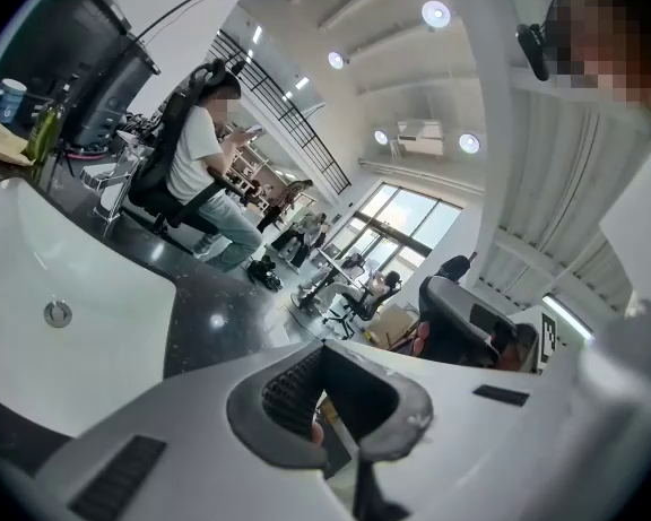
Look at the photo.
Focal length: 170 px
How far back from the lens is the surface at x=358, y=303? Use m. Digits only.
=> 2.44
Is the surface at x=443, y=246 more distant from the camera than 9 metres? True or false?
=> False
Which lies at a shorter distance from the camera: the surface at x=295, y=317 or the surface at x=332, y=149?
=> surface at x=295, y=317
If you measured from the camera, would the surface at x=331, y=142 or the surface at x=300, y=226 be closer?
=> surface at x=300, y=226
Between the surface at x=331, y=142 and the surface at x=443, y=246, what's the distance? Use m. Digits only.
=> 5.40
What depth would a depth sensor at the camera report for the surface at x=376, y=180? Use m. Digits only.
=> 6.41
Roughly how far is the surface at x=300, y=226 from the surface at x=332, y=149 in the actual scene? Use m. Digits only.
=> 4.38
